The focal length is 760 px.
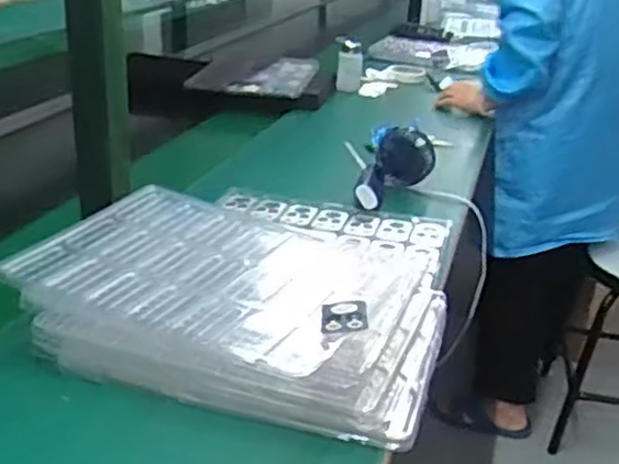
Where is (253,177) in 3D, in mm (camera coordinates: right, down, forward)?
(-103, -100, 1393)

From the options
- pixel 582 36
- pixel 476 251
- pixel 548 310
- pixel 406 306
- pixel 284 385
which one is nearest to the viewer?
pixel 284 385

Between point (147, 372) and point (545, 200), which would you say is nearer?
point (147, 372)

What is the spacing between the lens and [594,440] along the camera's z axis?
5.880ft

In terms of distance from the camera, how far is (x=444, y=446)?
1.698 metres

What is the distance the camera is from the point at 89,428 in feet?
1.966

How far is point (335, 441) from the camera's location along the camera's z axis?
1.950 feet

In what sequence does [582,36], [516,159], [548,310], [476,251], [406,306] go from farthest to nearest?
[548,310] > [516,159] > [582,36] > [476,251] > [406,306]

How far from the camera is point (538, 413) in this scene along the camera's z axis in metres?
1.825

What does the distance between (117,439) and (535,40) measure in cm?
107.7

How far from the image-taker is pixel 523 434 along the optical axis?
1.823 m

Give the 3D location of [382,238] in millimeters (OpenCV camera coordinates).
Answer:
(91, 8, 950)

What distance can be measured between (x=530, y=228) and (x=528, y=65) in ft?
1.182

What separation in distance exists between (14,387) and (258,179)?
0.808m

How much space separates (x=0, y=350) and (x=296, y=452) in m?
0.277

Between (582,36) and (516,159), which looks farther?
(516,159)

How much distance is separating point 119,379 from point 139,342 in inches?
1.74

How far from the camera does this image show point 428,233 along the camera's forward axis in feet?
3.180

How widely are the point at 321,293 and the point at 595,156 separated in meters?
0.955

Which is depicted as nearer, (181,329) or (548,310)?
(181,329)

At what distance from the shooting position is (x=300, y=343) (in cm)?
60.4

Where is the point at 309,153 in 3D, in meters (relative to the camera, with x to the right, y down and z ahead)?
(0.000, -0.150, 1.443)

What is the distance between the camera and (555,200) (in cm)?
150.0
